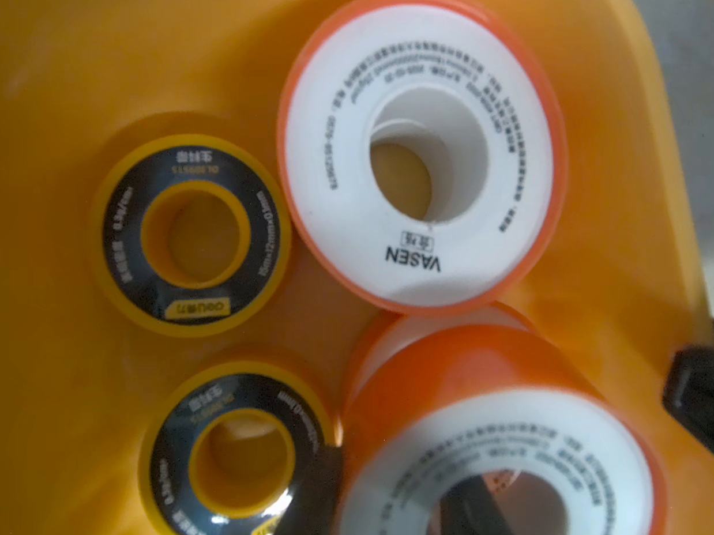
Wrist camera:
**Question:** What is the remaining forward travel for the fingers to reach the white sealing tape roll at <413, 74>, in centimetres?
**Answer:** I'd say 3.6 centimetres.

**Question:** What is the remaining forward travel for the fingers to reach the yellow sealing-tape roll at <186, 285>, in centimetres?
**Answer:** I'd say 3.2 centimetres.

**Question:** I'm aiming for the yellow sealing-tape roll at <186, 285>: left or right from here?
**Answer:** Confirmed: left.

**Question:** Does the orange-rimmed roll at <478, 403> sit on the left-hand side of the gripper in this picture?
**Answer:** nope

